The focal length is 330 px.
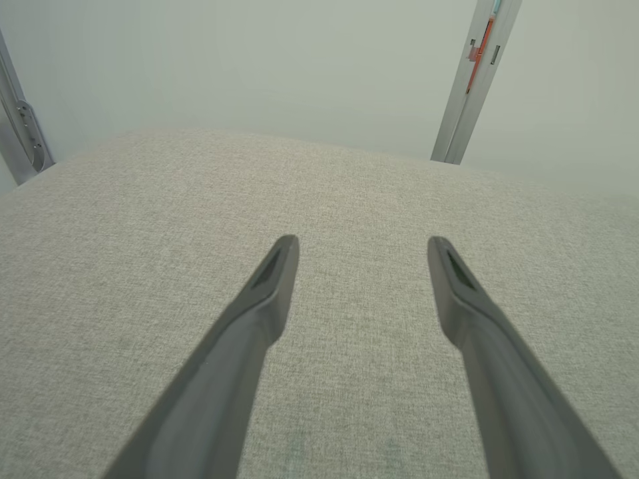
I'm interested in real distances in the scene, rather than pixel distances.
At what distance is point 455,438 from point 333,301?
0.107 metres

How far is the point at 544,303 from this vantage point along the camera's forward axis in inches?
9.20

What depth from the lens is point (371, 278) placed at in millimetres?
244

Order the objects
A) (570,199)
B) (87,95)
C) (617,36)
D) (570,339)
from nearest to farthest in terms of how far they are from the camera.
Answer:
1. (570,339)
2. (570,199)
3. (617,36)
4. (87,95)

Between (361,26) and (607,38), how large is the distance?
47.9cm

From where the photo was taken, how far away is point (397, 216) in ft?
1.003

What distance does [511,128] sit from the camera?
2.203 feet

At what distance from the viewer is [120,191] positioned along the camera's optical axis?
1.036 feet

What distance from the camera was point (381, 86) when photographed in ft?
2.178

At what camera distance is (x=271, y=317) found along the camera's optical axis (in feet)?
0.273

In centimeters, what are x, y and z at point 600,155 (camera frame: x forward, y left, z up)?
(67.2, -65.7, 19.7)

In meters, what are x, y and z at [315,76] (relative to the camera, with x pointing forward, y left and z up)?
(0.672, 0.007, 0.345)

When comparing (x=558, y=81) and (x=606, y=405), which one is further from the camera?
(x=558, y=81)

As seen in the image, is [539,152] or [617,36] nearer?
[617,36]

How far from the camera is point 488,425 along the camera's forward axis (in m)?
0.060

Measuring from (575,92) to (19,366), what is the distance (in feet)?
2.944

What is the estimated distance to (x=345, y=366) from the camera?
0.193m

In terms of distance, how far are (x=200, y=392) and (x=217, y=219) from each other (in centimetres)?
23.5

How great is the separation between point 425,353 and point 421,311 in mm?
32

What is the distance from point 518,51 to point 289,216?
61.8cm

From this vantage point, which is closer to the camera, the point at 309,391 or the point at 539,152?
the point at 309,391

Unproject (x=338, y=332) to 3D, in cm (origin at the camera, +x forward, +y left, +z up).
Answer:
(20.9, -1.3, -5.9)

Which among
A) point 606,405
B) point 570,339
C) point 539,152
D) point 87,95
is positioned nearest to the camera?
point 606,405
